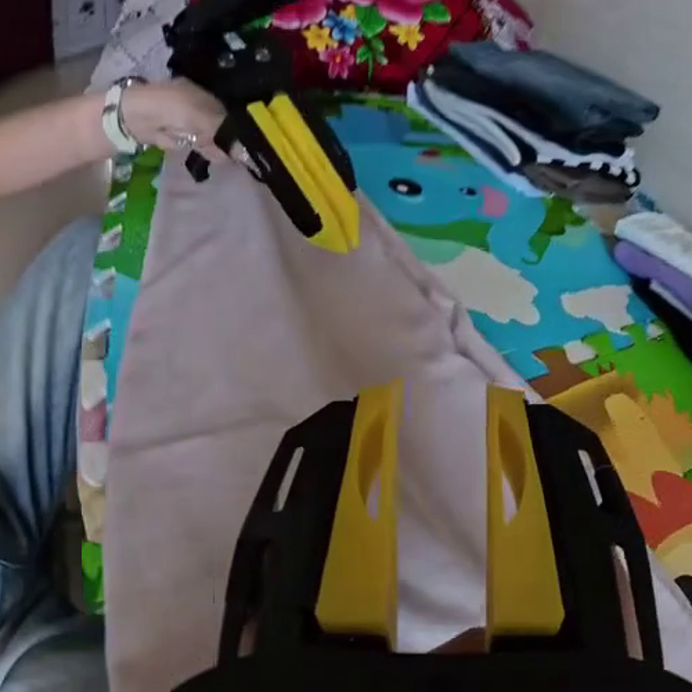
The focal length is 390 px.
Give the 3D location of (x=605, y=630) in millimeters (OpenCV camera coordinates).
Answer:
(40, 46, 42)

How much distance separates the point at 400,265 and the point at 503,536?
1.131 feet

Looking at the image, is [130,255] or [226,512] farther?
[130,255]

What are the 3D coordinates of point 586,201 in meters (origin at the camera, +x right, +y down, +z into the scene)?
(0.408, -0.272, 0.582)

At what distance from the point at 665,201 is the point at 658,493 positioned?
0.688m

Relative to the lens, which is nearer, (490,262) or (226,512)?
(226,512)

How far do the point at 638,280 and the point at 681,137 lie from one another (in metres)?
0.436

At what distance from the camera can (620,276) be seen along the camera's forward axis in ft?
1.510

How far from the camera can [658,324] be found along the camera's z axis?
408 mm

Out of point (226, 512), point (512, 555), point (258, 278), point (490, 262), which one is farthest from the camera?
point (490, 262)

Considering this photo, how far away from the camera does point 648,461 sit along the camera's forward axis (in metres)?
0.271

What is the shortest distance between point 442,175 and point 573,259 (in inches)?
9.09

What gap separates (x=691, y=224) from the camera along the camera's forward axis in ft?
1.850

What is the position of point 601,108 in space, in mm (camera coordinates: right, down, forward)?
(370, -392, 465)

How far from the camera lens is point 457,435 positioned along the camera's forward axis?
0.835 ft

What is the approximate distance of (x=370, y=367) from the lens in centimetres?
29.9

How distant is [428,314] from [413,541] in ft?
0.658

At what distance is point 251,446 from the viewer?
0.823 ft

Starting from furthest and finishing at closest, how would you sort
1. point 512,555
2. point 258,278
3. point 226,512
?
point 258,278, point 226,512, point 512,555

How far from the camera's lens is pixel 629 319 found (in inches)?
15.81

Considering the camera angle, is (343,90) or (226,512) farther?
(343,90)

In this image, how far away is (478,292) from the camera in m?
0.387

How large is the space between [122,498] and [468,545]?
0.725 feet
